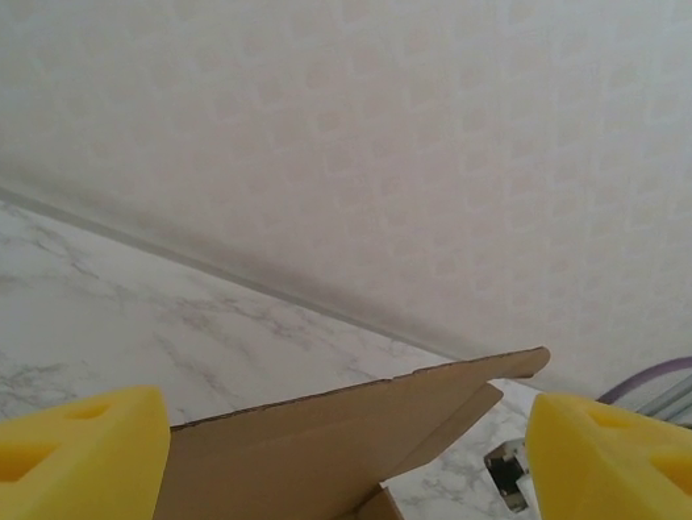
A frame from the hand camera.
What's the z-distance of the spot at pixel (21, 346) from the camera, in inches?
That's 17.1 in.
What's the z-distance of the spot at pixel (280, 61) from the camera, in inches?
That's 18.7 in.
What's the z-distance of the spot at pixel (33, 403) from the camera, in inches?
That's 16.0 in.
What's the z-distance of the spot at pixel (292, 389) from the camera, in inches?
That's 21.7 in.
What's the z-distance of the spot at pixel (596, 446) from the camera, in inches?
That's 2.8 in.
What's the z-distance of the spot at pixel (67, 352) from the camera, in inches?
That's 17.8 in.
